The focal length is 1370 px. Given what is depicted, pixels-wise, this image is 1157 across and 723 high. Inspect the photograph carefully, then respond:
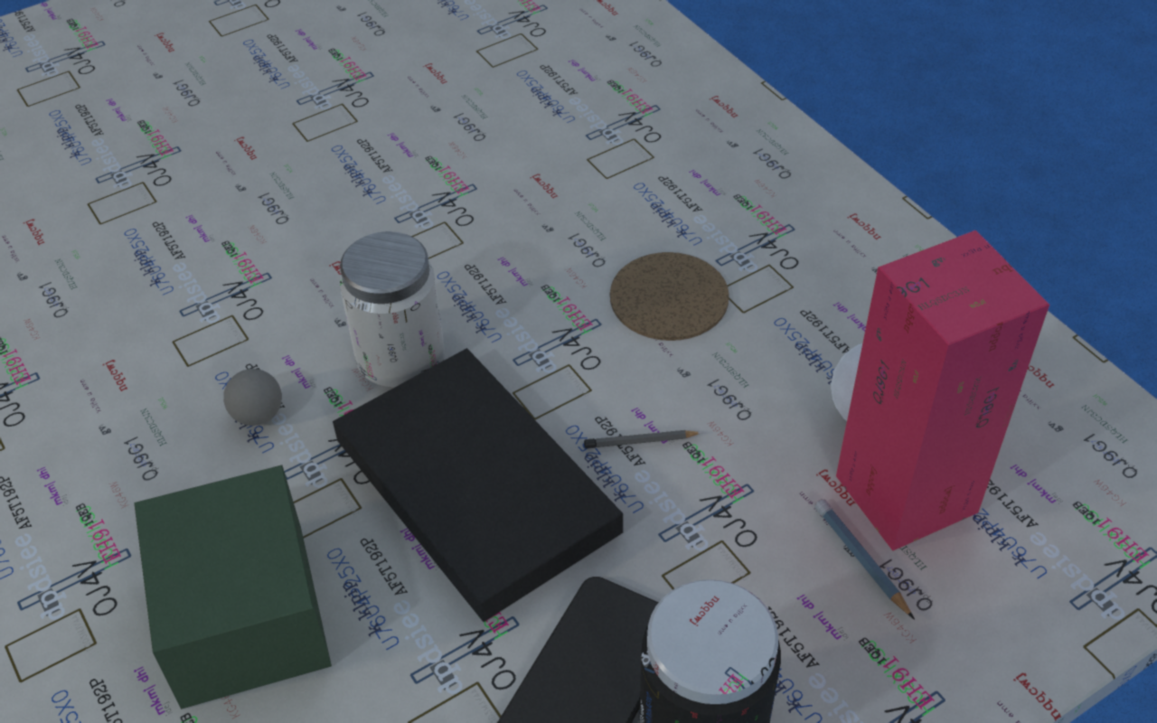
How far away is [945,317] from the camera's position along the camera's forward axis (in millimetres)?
806

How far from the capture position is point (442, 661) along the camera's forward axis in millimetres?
902

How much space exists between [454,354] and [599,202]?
0.21 m

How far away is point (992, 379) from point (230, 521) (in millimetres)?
491

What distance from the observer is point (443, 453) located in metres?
0.99

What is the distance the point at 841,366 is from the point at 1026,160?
4.992 ft

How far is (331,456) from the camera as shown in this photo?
1017mm

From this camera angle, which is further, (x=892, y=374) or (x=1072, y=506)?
(x=1072, y=506)

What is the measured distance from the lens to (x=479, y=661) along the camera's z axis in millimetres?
902

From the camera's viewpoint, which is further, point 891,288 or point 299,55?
point 299,55

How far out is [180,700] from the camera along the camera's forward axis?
87.5 centimetres

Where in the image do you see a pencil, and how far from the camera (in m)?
(638, 438), 1.015 m

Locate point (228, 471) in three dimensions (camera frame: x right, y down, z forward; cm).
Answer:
(-25.8, 8.1, 101.0)

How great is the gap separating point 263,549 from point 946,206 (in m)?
1.67

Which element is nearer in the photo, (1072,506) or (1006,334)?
(1006,334)

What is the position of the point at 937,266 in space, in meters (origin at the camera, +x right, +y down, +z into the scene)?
(0.219, -0.058, 0.834)

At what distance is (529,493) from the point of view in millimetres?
960

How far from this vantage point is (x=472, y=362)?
1.04m
